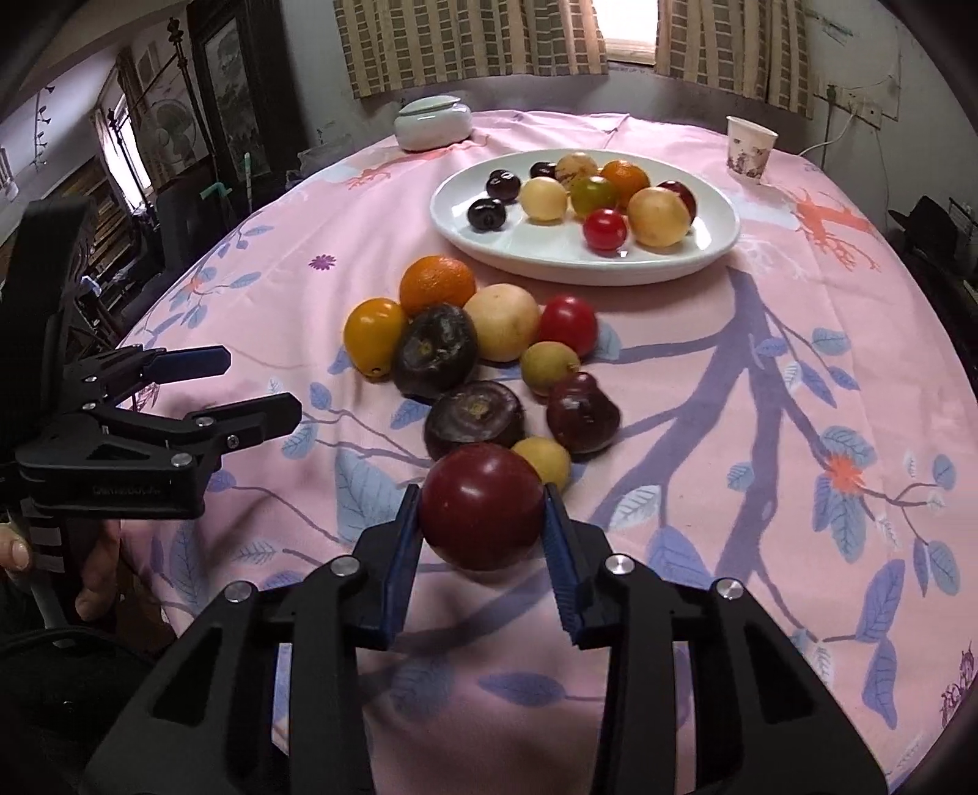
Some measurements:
Q1. Before I pick it up, is the dark red plum at (482,506) wider than 1.8 centimetres?
A1. yes

Q2. Report the depth value at the dark red plum at (482,506).
A2. 9.8 centimetres

Q3. I want to know how far the patterned paper cup at (750,148) is from the camera.
A3. 30.4 centimetres

Q4. Determine the distance from the dark red plum at (482,506) to the patterned paper cup at (750,148).
A4. 52.6 centimetres

